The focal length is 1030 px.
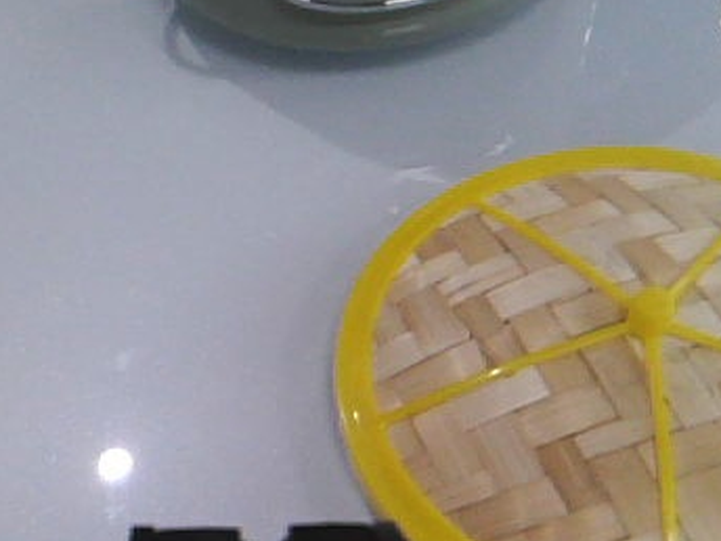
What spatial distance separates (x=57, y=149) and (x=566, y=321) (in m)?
0.270

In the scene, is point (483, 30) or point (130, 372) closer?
point (130, 372)

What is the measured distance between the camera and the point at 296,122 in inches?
20.07

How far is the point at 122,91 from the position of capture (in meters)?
0.533

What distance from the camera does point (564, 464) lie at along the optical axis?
1.152 ft

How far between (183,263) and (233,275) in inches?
0.98

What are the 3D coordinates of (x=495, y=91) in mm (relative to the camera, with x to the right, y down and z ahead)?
(64, -86, 515)

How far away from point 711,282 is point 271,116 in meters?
0.226

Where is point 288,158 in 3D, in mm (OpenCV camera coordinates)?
(-35, -54, 495)

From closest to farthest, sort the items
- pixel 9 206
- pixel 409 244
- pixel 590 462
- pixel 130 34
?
1. pixel 590 462
2. pixel 409 244
3. pixel 9 206
4. pixel 130 34

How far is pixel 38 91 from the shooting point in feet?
1.762

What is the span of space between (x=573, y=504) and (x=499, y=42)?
271 mm

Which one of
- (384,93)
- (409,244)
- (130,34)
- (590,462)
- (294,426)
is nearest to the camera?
(590,462)

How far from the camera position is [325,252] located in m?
0.456

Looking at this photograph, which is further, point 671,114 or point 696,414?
point 671,114

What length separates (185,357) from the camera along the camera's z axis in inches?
16.69

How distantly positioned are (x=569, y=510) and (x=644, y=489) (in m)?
0.025

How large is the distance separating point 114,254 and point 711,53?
0.299 metres

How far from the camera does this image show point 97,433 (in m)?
0.402

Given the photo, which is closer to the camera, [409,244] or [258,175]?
[409,244]

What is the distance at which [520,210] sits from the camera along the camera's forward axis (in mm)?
431

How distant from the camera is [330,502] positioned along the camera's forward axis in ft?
1.246

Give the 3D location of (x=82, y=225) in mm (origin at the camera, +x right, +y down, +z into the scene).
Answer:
(-130, -21, 475)
